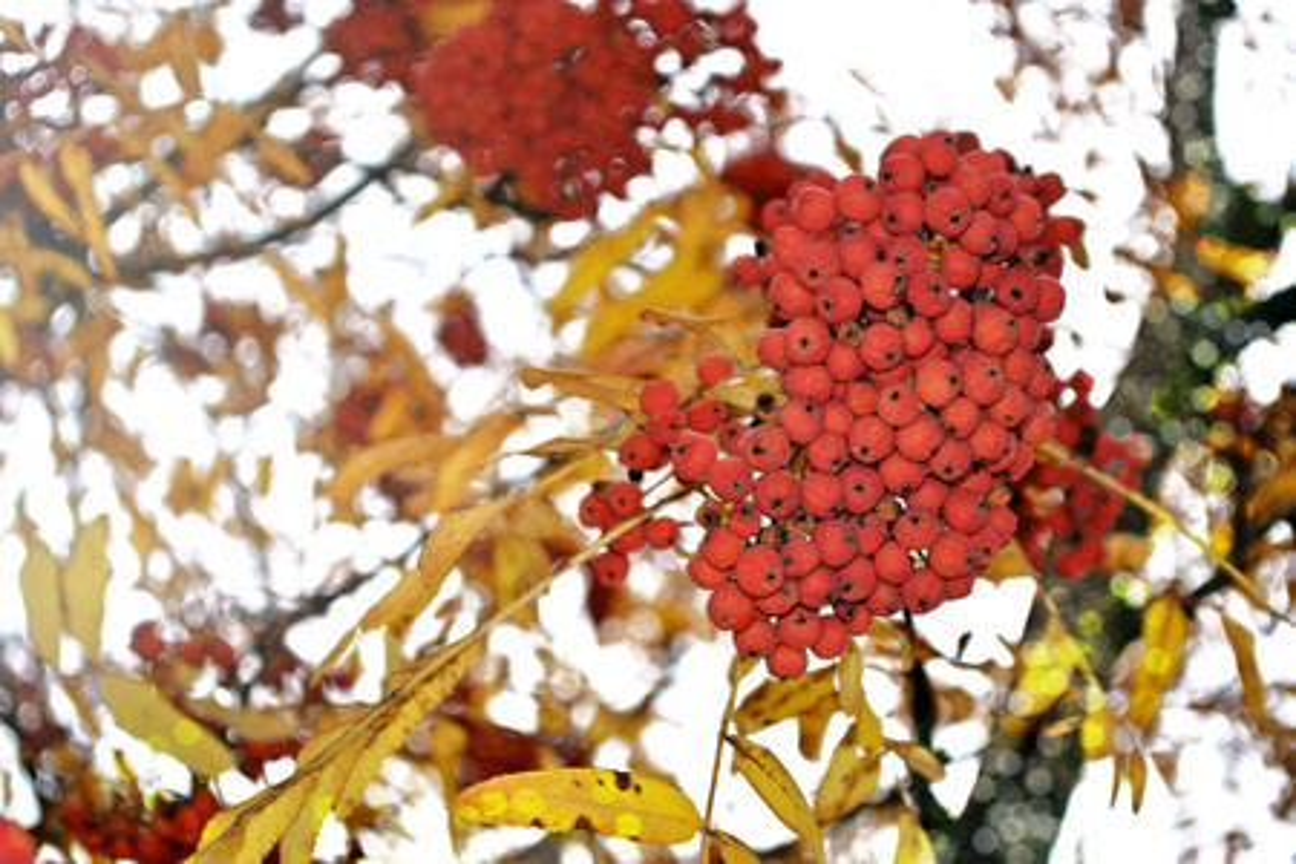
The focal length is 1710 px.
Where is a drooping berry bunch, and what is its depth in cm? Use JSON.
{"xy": [874, 401], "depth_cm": 35.4}
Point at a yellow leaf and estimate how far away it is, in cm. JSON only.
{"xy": [583, 804], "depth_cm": 33.3}
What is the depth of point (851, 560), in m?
0.360
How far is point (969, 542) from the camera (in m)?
0.357
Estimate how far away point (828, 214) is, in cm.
36.3
